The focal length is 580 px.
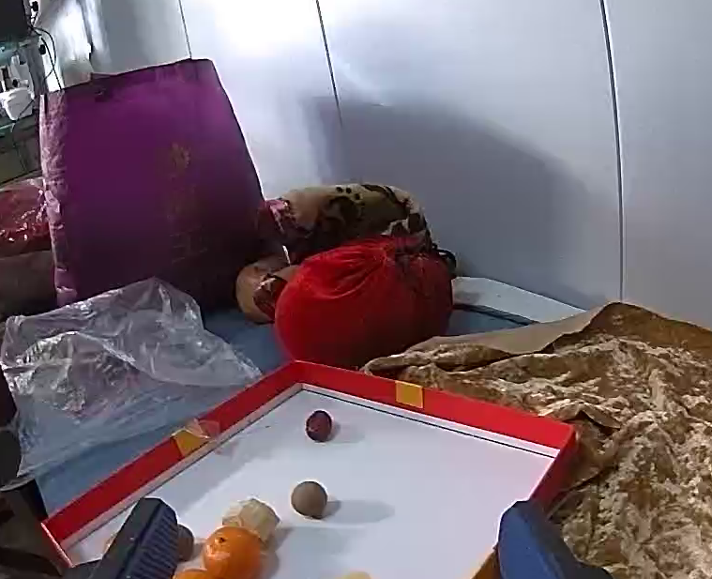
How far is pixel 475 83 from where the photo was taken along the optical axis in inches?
22.50

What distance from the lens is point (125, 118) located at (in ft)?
1.856

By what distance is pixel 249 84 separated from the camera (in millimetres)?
871

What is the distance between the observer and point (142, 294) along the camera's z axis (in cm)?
60.4

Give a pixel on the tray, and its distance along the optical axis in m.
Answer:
[441,406], 0.409 m

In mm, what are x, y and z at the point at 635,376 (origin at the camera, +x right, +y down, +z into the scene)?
(230, 66, 430)

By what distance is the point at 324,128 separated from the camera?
2.557 ft

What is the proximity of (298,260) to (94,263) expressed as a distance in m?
0.240

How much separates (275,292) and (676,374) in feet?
1.319

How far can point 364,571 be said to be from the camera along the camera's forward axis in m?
0.271

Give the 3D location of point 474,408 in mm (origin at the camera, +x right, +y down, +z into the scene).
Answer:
(82, 81, 389)

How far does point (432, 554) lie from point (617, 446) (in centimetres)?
14.1

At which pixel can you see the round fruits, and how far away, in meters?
[310,498], 0.334 meters

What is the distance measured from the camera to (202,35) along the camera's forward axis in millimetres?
923

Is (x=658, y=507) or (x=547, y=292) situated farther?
(x=547, y=292)

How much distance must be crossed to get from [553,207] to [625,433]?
26.5 centimetres

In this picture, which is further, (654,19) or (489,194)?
(489,194)

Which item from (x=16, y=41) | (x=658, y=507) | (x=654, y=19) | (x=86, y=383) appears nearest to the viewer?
(x=658, y=507)

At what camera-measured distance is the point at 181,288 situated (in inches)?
26.03
